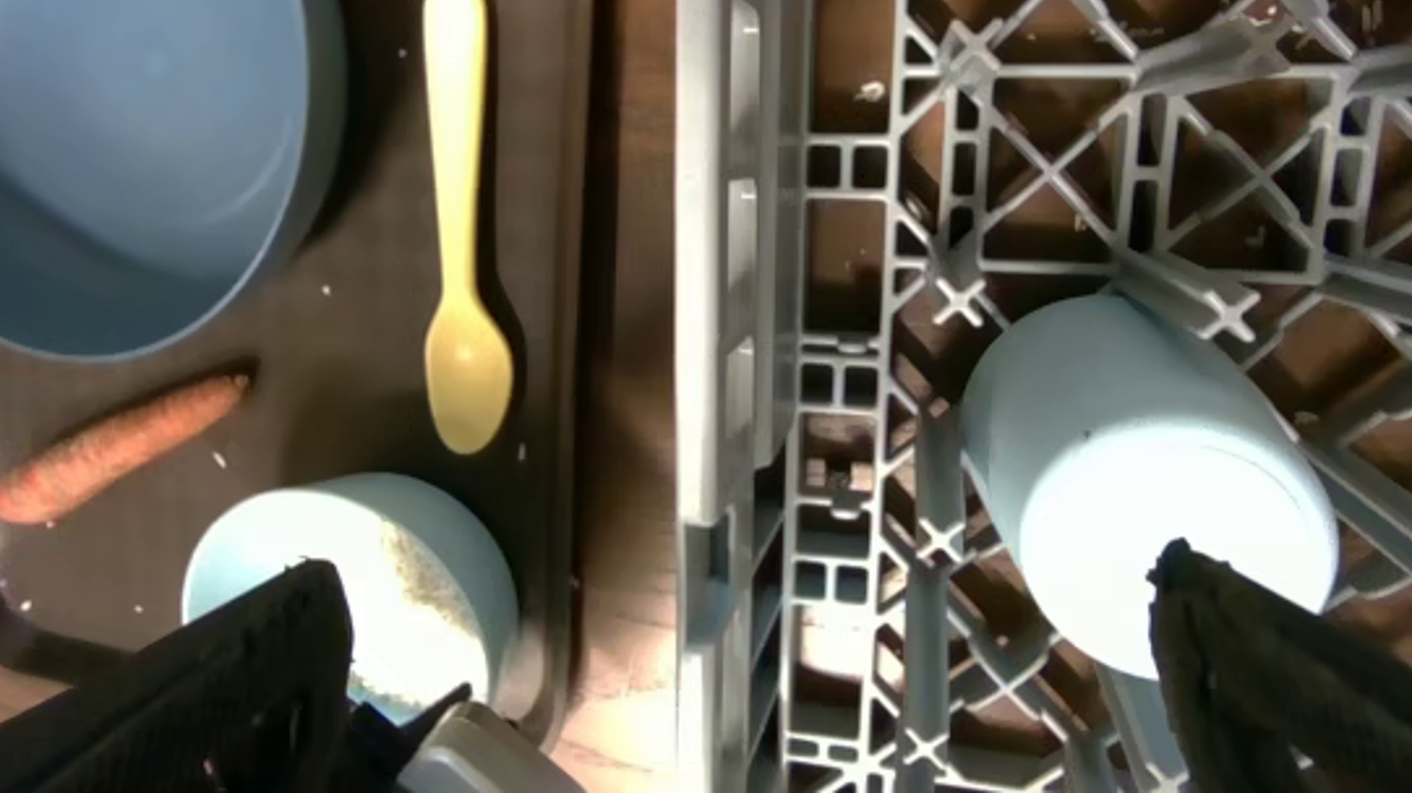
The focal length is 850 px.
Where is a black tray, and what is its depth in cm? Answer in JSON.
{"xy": [327, 322], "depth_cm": 31.4}
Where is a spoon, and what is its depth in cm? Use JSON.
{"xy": [471, 366], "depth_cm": 29.7}
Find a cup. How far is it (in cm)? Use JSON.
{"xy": [1134, 452], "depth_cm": 16.0}
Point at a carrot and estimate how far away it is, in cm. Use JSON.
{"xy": [123, 442], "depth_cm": 31.9}
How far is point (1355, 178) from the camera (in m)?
0.223
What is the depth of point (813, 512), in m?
0.281
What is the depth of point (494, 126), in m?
0.286
